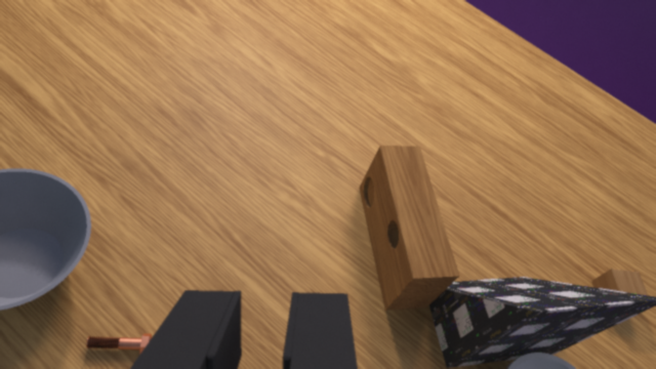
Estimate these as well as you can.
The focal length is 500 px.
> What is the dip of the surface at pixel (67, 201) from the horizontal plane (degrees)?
63
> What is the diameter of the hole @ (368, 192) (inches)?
1.4
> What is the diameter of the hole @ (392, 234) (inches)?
1.1
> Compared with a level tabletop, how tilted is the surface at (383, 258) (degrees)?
90
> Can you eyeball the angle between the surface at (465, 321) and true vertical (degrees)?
0
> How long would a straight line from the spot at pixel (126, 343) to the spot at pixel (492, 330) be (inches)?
11.8
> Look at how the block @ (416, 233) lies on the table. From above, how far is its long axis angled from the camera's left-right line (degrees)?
82
